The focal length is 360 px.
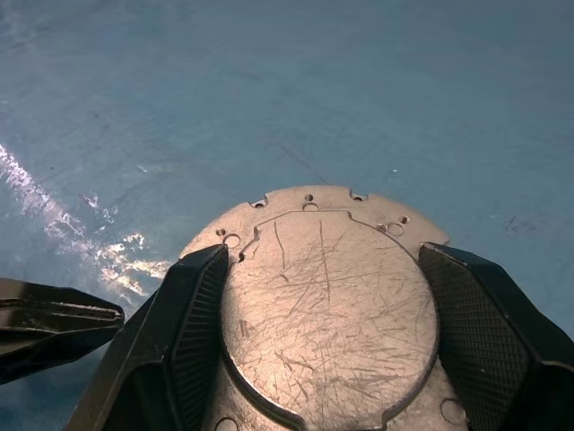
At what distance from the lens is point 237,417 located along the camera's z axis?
7.7cm

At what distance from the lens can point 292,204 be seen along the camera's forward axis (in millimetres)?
119

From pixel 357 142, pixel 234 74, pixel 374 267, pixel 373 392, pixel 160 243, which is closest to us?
pixel 373 392

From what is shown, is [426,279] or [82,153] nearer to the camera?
[426,279]

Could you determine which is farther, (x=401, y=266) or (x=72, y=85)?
(x=72, y=85)

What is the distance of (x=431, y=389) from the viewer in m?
0.079

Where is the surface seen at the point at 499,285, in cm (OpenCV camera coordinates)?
(4.4, 1.5, 7.2)

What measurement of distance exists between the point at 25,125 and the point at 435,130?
0.291m

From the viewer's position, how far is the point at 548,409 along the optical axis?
0.058 meters

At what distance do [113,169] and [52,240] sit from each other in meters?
0.056

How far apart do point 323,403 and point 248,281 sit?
0.117 ft

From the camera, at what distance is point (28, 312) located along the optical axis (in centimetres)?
10.8

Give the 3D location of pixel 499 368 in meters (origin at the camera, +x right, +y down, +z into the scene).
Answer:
(0.040, 0.029, 0.065)

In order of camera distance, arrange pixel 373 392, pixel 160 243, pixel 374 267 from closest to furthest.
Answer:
pixel 373 392, pixel 374 267, pixel 160 243

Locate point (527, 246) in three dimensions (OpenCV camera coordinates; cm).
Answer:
(11.0, 1.5, 15.9)

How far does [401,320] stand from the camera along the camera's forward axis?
85 millimetres

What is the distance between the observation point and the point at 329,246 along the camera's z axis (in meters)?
0.100

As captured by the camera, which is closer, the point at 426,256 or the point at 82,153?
the point at 426,256

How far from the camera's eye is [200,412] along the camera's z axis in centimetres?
7.5

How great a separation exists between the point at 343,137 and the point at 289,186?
0.170 feet

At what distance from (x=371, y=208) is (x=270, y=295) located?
0.153 feet

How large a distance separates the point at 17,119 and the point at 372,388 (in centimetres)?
31.6

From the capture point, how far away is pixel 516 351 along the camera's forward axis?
6.1 centimetres
